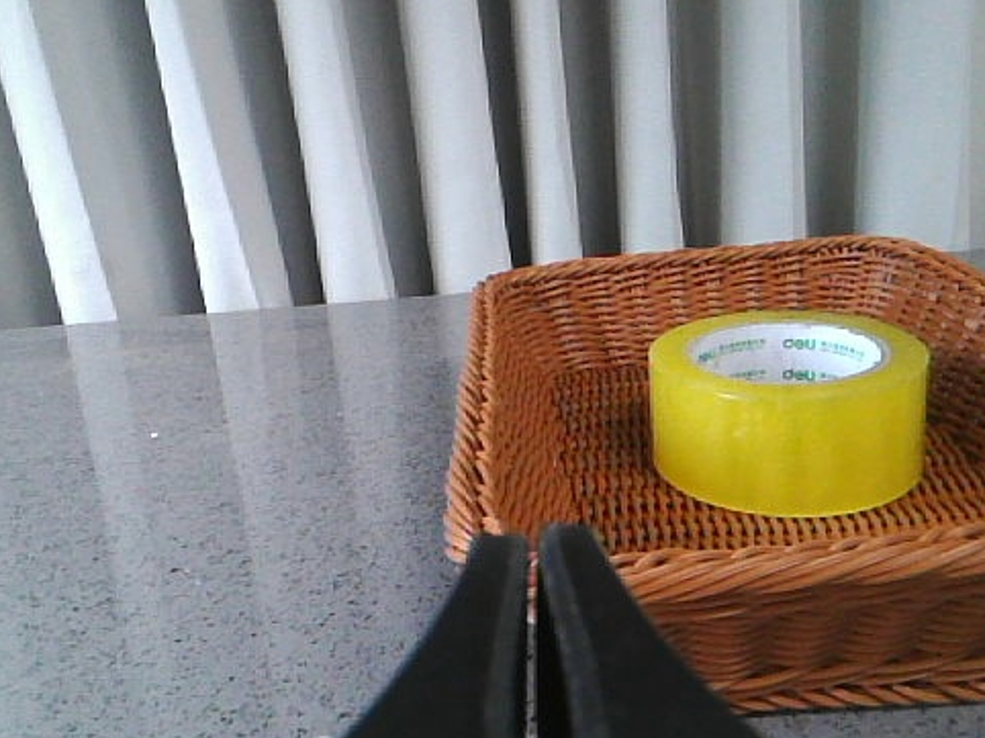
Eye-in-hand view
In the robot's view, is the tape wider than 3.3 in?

Yes

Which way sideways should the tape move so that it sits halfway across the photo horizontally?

left

